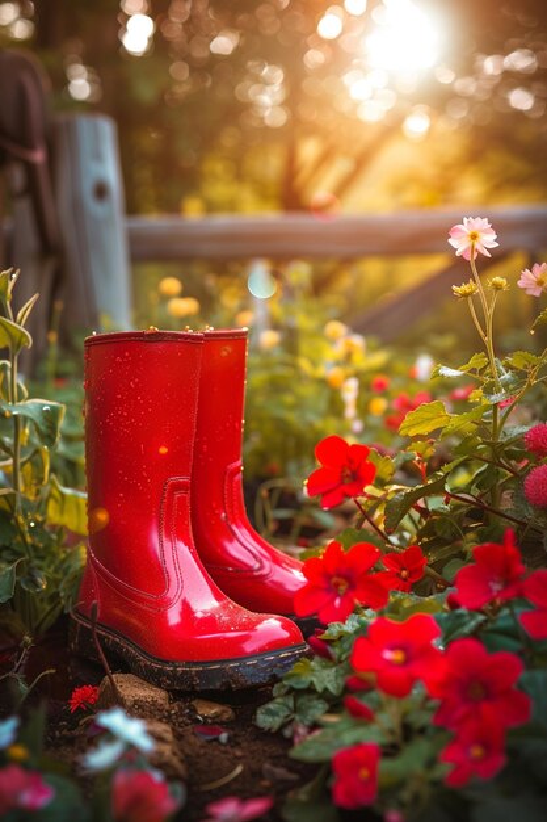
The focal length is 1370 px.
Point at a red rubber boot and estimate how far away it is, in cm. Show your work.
Location: (159, 528)
Edges: (114, 334), (196, 688)
Apparent span = √((196 − 114)² + (688 − 334)²) = 363 px
Real span ≈ 29.0 cm
Distance from the camera = focal length × real span / apparent span = 1370 × 29.0 / 363 = 109.4 cm
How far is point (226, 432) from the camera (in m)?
1.206
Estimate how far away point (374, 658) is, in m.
0.869
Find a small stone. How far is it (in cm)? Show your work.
Location: (133, 696)
Edges: (99, 688), (168, 704)
Apparent span = √((168 − 99)² + (704 − 688)²) = 71 px
Real span ≈ 5.3 cm
Distance from the camera = focal length × real span / apparent span = 1370 × 5.3 / 71 = 102.3 cm
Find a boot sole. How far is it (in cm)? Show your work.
Location: (184, 671)
Edges: (68, 645), (289, 669)
Apparent span = √((289 − 68)² + (669 − 645)²) = 222 px
Real span ≈ 16.8 cm
Distance from the camera = focal length × real span / apparent span = 1370 × 16.8 / 222 = 103.7 cm
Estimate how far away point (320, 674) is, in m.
0.962
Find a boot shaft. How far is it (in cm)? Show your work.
Location: (139, 449)
Edges: (134, 588), (144, 331)
Apparent span = √((144 − 134)² + (588 − 331)²) = 257 px
Real span ≈ 20.6 cm
Distance from the camera = focal length × real span / apparent span = 1370 × 20.6 / 257 = 109.8 cm
